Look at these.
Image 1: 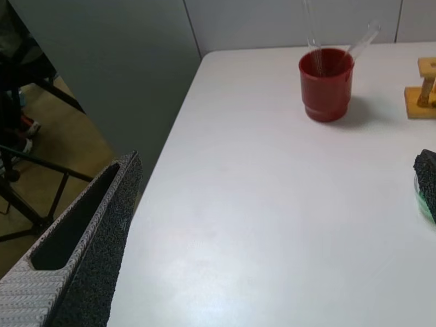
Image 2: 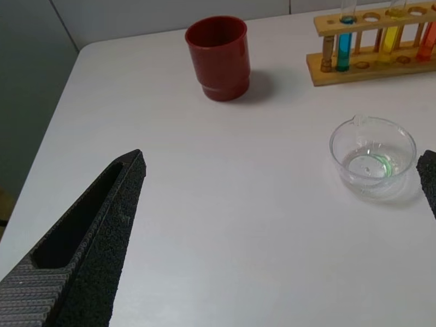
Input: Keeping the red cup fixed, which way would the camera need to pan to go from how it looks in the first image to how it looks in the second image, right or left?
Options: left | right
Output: right
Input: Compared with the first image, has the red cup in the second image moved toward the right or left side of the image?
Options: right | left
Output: left
